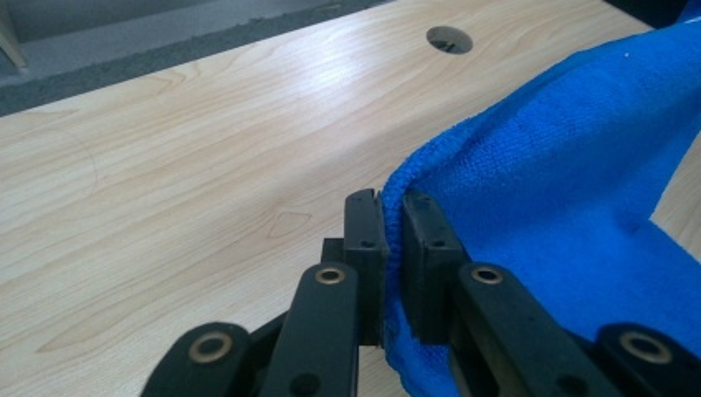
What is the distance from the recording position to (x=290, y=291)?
0.208 meters

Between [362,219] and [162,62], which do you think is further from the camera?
[162,62]

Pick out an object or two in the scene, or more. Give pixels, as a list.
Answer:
- blue cloth [562, 189]

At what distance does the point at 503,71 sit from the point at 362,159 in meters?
0.187

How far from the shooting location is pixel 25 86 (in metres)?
1.052

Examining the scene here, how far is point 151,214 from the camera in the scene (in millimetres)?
227

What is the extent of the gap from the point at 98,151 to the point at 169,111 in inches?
2.24

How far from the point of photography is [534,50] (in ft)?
1.234

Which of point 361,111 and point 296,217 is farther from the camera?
point 361,111

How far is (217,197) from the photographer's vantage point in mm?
238

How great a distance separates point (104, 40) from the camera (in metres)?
1.196

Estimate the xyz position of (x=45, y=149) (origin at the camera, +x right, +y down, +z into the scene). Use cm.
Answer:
(-21.1, -3.4, 24.6)

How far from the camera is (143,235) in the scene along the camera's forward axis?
8.60 inches

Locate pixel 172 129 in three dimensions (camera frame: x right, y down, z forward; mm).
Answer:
(-133, -52, 267)

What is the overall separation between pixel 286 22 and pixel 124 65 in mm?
583

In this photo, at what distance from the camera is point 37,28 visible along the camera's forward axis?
1.193 m

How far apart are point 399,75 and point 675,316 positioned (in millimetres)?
263

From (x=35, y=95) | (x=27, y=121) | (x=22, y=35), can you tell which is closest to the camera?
(x=27, y=121)
